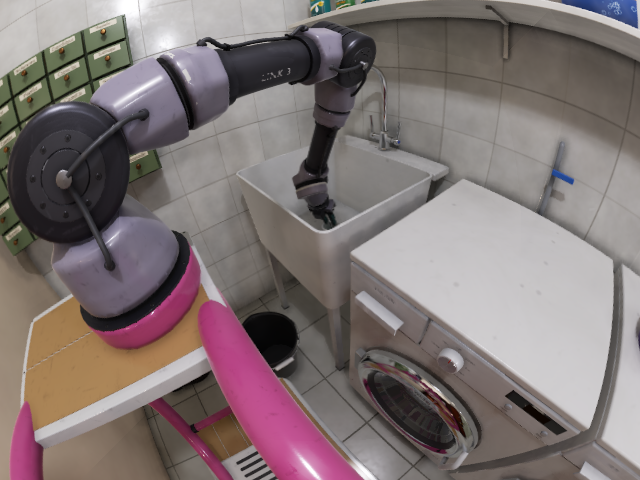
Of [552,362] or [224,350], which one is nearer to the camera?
[224,350]

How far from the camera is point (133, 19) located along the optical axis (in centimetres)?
48.5

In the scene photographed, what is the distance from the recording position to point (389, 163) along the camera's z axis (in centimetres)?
92.3

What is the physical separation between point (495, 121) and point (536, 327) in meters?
0.615

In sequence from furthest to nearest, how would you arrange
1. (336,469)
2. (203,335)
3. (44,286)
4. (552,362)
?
(44,286) → (552,362) → (203,335) → (336,469)

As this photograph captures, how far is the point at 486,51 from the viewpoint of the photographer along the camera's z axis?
0.502 metres

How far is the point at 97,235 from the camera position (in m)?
0.157

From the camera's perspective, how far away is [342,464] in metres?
0.125

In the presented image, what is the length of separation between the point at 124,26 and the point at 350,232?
0.920m

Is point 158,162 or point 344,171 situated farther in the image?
point 344,171

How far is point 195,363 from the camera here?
0.210m

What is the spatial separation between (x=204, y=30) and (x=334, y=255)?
962 mm

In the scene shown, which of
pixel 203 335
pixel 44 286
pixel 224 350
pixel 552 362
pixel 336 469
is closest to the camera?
pixel 336 469

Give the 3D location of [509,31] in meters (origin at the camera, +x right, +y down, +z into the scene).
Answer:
(0.535, -0.588, 0.406)

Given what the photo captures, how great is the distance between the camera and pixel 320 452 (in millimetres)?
127

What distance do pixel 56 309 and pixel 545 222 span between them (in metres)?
1.164

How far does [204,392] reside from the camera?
1056mm

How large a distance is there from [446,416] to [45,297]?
143.1cm

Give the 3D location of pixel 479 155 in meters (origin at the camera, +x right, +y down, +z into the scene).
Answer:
(0.535, -0.283, 0.713)

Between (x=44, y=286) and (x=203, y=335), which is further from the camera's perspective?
(x=44, y=286)

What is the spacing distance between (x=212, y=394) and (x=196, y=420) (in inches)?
6.63

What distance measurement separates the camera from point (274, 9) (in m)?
0.771

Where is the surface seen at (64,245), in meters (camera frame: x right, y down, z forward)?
(-0.236, 0.005, 0.153)
